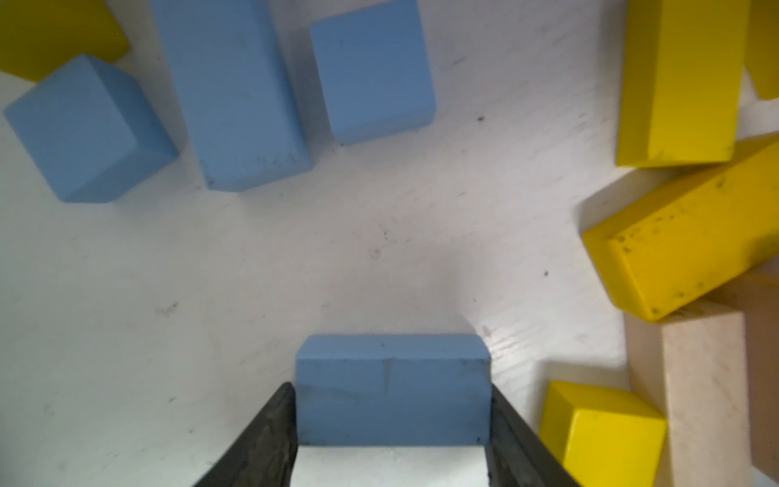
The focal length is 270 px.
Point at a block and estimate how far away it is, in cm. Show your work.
Position in the image: (399, 389)
Opposite edges: (297, 391), (491, 390)
Apparent size = sqrt((491 - 297)^2 + (391 - 390)^2) = 194 px
Actual size ≈ 5.9 cm
Depth = focal length * actual size / apparent size = 270 * 5.9 / 194 = 8.2 cm
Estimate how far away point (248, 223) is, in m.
0.095
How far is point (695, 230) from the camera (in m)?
0.079
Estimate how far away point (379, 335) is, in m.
0.098
